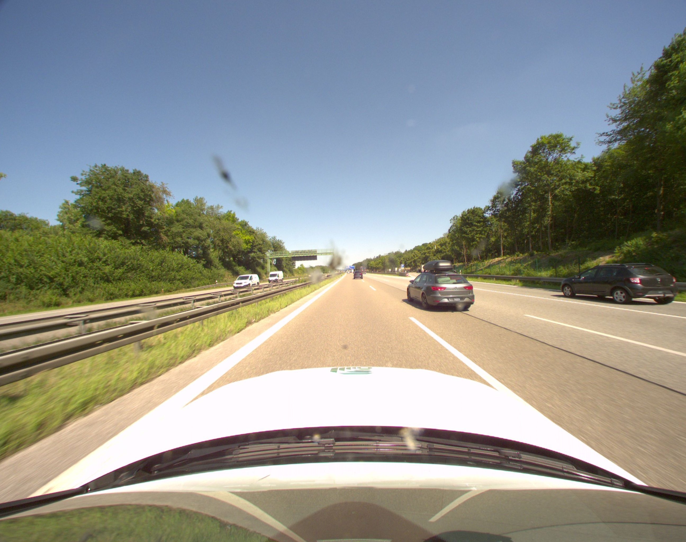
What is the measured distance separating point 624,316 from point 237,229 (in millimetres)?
67616

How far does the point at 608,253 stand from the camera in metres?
21.7

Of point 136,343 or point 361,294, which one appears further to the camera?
point 361,294

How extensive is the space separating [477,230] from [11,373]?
56019mm

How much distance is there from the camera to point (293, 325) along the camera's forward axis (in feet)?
25.1

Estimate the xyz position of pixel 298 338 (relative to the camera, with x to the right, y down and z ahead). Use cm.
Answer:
(-117, 164, 614)

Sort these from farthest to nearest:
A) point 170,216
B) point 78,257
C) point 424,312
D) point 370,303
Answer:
point 170,216, point 78,257, point 370,303, point 424,312

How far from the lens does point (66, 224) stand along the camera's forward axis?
56.7 m

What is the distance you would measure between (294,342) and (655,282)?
1257 cm

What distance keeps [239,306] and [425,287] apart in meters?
6.59

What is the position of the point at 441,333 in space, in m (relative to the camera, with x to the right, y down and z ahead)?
(2.33, 1.56, 6.38)

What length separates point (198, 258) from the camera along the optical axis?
1870 inches

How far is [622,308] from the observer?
945cm

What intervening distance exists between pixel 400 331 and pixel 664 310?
979 centimetres

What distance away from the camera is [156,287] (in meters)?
33.6

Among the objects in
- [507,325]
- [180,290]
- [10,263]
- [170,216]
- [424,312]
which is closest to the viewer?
[507,325]

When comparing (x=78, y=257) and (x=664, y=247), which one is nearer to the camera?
(x=664, y=247)

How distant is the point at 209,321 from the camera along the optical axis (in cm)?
706

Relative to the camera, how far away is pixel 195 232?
4717cm

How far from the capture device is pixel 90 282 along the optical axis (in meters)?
25.8

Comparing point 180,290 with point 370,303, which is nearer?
point 370,303

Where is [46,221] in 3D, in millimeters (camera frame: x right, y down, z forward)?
(-73392, -11426, 62554)

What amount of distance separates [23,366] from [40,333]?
3815 mm
